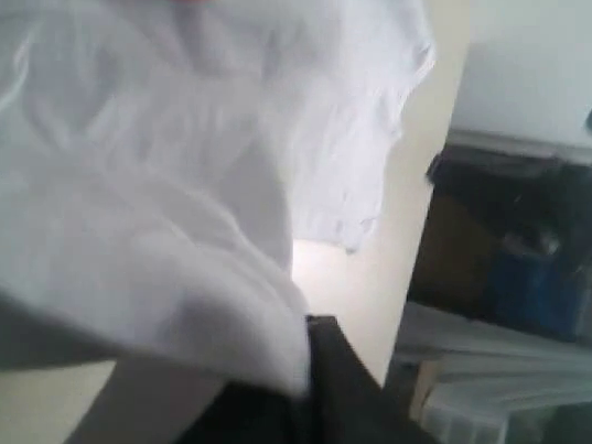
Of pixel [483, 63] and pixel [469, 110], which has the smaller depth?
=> pixel [483, 63]
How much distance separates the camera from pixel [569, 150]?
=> approximately 123 cm
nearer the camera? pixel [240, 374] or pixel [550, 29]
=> pixel [240, 374]
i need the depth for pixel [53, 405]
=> approximately 21 cm
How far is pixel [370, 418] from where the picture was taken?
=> approximately 8 cm
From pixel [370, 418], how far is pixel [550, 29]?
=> approximately 90 cm
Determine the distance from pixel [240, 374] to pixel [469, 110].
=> approximately 117 cm
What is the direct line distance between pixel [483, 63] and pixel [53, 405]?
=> approximately 94 cm
